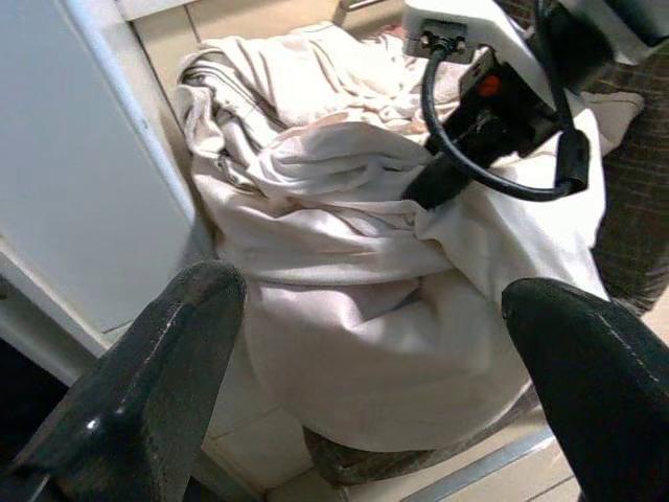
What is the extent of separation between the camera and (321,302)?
300 mm

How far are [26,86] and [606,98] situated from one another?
1.696 feet

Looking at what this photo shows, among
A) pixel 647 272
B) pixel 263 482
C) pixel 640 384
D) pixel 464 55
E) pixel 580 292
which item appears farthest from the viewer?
pixel 263 482

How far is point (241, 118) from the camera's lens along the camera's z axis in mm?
383

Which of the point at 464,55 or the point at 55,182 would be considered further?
the point at 55,182

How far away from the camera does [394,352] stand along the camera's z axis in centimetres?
30.8

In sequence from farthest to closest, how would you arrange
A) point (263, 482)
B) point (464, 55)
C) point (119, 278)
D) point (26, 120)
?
1. point (263, 482)
2. point (119, 278)
3. point (26, 120)
4. point (464, 55)

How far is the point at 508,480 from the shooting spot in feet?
2.356

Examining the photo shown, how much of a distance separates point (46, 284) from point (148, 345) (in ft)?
1.198

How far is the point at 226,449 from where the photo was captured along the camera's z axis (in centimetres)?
67.4

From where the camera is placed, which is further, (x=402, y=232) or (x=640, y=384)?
(x=402, y=232)

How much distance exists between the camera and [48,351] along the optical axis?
38.6cm

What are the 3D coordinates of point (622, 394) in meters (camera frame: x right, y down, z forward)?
(0.043, 0.022, 0.064)

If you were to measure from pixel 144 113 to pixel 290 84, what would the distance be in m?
0.140

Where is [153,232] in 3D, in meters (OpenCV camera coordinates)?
(-0.163, -0.016, 0.372)

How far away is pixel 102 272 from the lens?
376mm

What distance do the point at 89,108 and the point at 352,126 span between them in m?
0.182

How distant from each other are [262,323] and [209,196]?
116 mm

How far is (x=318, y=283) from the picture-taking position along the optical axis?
11.99 inches

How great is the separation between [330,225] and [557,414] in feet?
0.745

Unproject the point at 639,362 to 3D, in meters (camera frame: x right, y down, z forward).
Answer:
(0.044, 0.016, 0.063)

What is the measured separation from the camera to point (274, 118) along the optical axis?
40.3 centimetres

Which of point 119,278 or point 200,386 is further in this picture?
point 119,278
